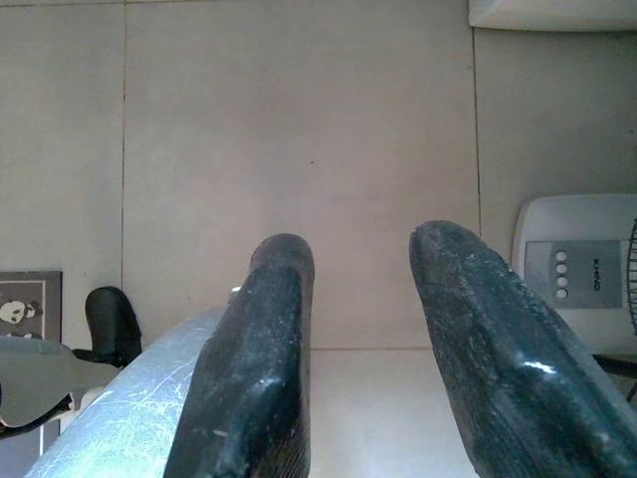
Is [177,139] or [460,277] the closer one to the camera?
[460,277]

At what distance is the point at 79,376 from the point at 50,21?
60.8 cm

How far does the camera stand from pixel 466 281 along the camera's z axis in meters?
0.067

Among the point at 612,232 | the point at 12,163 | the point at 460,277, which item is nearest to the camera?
the point at 460,277

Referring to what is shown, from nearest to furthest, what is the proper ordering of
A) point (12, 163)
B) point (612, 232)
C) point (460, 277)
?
point (460, 277), point (612, 232), point (12, 163)

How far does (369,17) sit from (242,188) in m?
0.356

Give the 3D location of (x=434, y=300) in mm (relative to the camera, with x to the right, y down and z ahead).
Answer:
(23, 13, 78)

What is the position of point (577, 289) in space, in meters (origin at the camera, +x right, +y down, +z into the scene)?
(0.380, 0.083, 0.579)

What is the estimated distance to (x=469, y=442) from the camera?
0.227 ft

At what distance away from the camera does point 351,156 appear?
65.4 cm

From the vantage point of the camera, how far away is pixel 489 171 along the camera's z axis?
64.6 centimetres

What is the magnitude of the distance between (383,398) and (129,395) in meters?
0.584

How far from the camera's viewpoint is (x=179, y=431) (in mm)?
55

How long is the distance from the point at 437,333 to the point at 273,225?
0.583 metres

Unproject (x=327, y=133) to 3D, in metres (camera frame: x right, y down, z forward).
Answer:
(0.016, -0.163, 0.656)

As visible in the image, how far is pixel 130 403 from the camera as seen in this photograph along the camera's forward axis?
4.40 inches

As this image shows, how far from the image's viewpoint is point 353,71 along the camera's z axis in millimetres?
660

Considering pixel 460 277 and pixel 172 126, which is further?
pixel 172 126

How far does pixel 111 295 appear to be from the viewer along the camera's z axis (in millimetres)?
649

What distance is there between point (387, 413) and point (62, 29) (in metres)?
0.840

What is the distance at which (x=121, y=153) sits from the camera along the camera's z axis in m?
0.665

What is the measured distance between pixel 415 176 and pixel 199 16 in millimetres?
451
